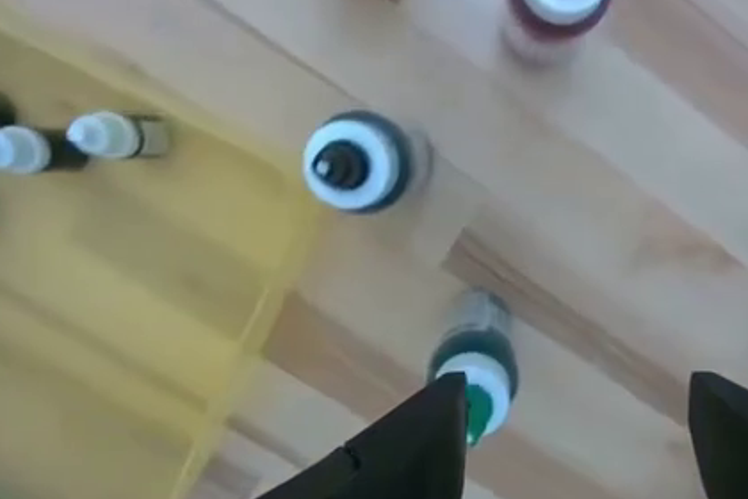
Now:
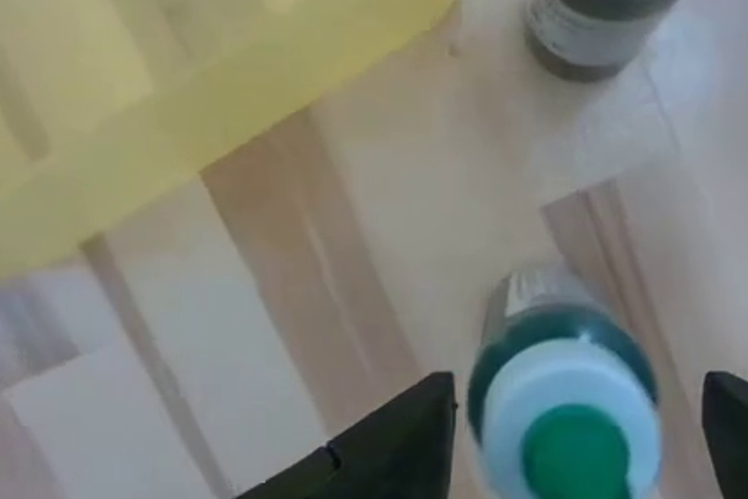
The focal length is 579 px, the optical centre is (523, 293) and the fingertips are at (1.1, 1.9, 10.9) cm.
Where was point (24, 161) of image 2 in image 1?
[199, 415]
